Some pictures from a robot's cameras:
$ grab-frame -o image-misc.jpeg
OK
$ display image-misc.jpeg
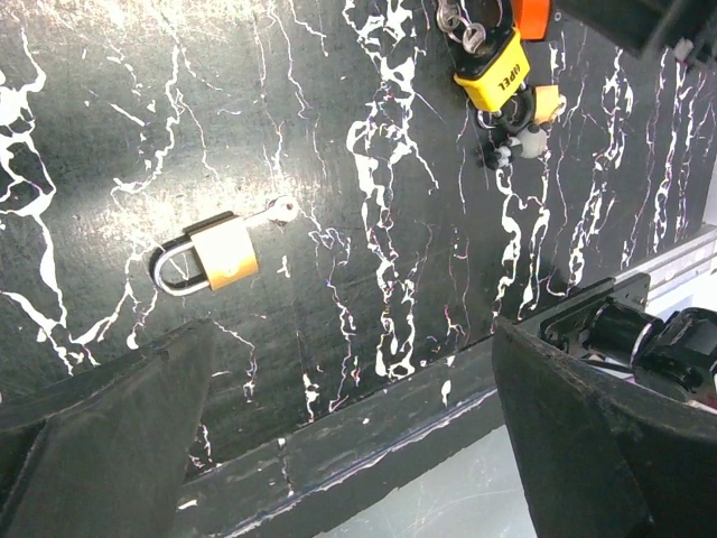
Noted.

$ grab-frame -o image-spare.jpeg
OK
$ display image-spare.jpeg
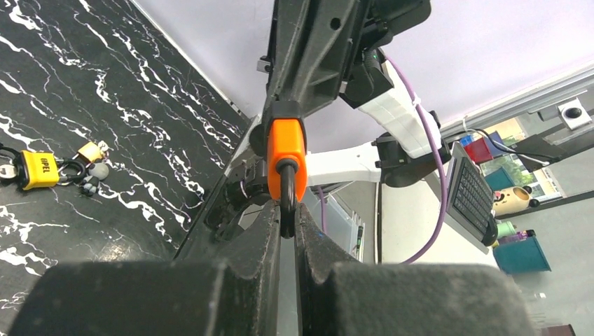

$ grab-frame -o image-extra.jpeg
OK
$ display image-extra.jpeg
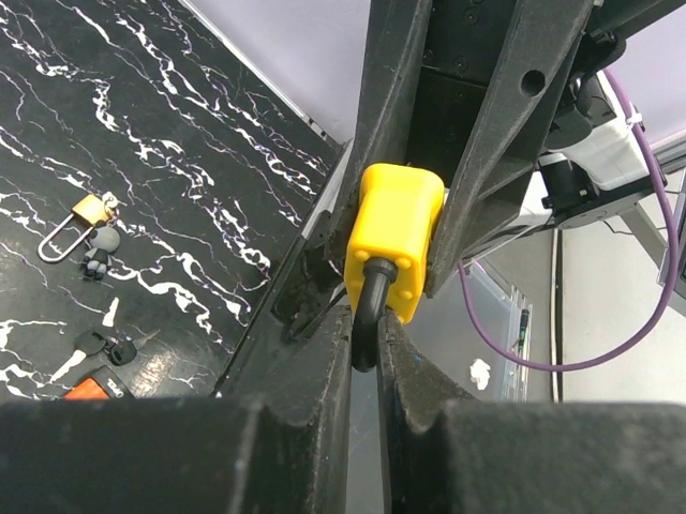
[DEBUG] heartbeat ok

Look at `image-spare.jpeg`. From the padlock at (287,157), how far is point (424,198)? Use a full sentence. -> From the padlock at (287,157) to point (424,198) it is 312.9 cm.
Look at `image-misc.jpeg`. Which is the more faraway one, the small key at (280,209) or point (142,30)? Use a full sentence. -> Ranking the small key at (280,209) and point (142,30) by depth, the farther comes out as the small key at (280,209).
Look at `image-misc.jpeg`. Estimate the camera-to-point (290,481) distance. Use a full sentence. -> From the lens, point (290,481) is about 38.3 cm away.
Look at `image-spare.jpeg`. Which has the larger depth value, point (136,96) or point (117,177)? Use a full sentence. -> Measured from the camera, the farther of point (136,96) and point (117,177) is point (136,96).
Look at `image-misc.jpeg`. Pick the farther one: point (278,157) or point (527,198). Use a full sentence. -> Measured from the camera, the farther of point (278,157) and point (527,198) is point (527,198).
